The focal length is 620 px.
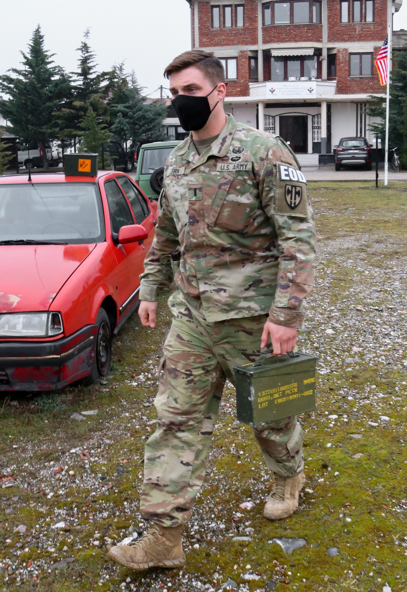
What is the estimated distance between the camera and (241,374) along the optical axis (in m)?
2.56

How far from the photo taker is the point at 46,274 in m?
4.40

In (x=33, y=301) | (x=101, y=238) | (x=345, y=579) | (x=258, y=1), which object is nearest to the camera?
(x=345, y=579)

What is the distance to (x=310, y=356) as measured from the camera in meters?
2.74

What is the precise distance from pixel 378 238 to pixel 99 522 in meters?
9.11

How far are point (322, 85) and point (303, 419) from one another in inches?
1464

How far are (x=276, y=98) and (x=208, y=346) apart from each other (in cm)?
3759

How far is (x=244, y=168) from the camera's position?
2533mm

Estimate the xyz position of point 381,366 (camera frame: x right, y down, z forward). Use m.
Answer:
(1.48, 0.59, 5.13)

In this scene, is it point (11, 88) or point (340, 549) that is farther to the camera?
point (11, 88)

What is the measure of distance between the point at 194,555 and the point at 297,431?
0.73 meters

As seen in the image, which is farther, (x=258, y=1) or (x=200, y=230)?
(x=258, y=1)

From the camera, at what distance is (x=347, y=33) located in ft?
127

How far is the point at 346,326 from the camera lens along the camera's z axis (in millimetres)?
6301

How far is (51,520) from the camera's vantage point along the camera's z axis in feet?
10.3

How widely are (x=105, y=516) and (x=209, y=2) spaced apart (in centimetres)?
4011

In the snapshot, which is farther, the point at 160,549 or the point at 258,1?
the point at 258,1

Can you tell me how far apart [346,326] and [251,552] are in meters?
3.84

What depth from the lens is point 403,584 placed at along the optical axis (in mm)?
2480

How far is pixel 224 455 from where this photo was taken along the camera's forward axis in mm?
3732

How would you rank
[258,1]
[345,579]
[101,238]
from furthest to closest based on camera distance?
[258,1], [101,238], [345,579]

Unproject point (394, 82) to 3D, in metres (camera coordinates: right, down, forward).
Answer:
(9.39, -10.52, 30.45)

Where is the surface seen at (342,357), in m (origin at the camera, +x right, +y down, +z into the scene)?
(1.21, 0.54, 5.41)
